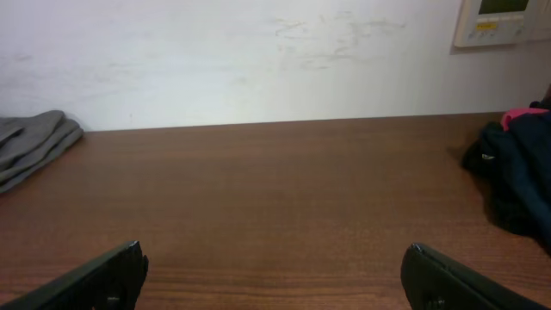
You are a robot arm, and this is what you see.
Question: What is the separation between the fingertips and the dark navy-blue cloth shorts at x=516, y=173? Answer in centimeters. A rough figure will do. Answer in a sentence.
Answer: From the end effector fingertips to the dark navy-blue cloth shorts at x=516, y=173 it is 40 centimetres.

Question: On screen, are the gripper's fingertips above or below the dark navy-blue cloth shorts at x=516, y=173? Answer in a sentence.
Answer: In the image, the gripper's fingertips are below the dark navy-blue cloth shorts at x=516, y=173.

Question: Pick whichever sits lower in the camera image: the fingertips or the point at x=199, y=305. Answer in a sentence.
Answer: In the camera image, the point at x=199, y=305 appears lower than the fingertips.

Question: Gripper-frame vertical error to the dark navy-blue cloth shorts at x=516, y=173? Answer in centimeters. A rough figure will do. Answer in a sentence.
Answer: For the arm to point straight at the dark navy-blue cloth shorts at x=516, y=173, its up/down shift in the gripper frame is 10 centimetres down.

